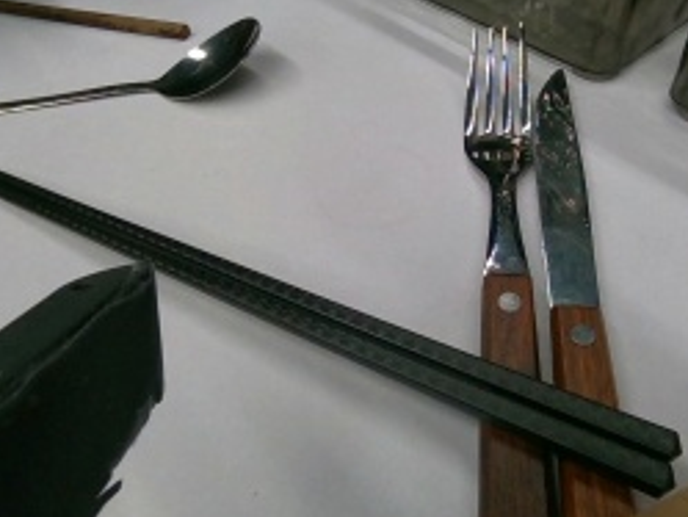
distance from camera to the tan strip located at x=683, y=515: 10.5 centimeters
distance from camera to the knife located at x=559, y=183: 18.1 centimeters
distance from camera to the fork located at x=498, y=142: 19.8 centimeters
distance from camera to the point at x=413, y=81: 23.2 centimeters
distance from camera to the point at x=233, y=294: 17.0 centimeters
